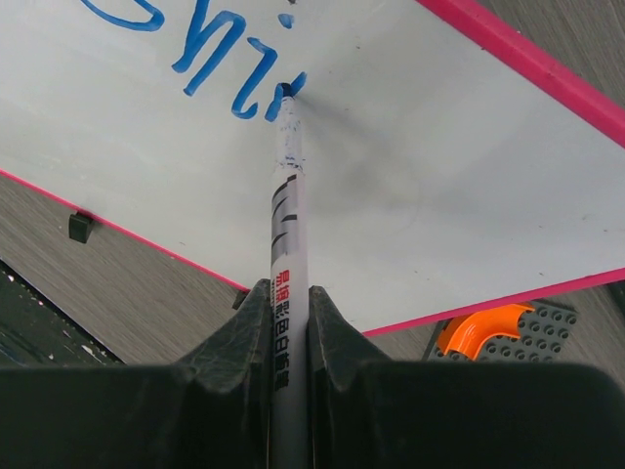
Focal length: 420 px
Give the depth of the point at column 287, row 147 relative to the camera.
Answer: About 0.128 meters.
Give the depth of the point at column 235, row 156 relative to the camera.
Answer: About 0.191 meters.
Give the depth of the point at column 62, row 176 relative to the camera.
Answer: About 0.271 meters.
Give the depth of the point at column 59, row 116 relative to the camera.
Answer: About 0.210 meters.
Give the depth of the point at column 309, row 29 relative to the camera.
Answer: About 0.125 meters.
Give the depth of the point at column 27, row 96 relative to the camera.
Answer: About 0.203 meters.
